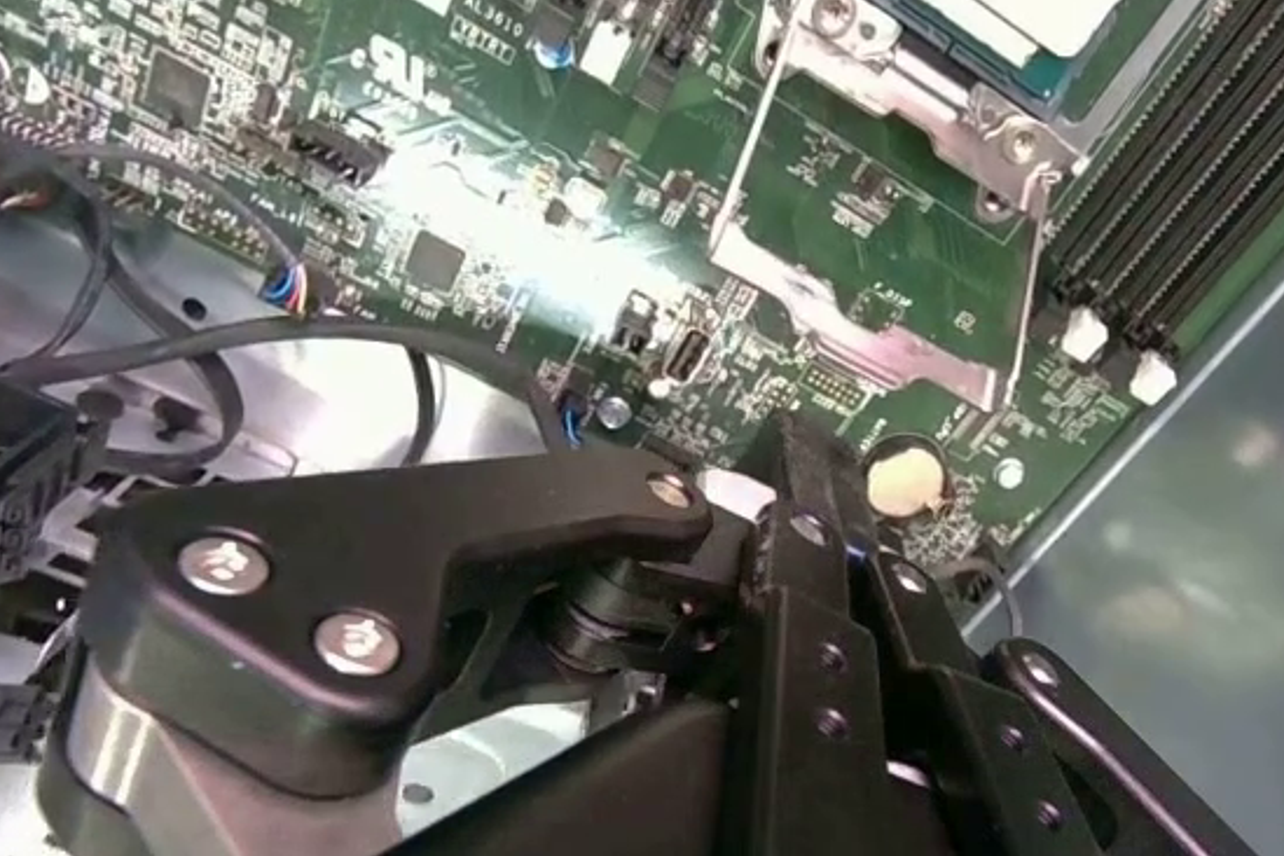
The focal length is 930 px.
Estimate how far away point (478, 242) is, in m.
0.206
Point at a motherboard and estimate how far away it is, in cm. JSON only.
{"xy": [934, 206], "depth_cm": 20.3}
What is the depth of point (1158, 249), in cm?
20.5
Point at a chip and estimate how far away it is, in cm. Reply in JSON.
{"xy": [174, 97], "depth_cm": 18.8}
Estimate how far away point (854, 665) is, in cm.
9.3
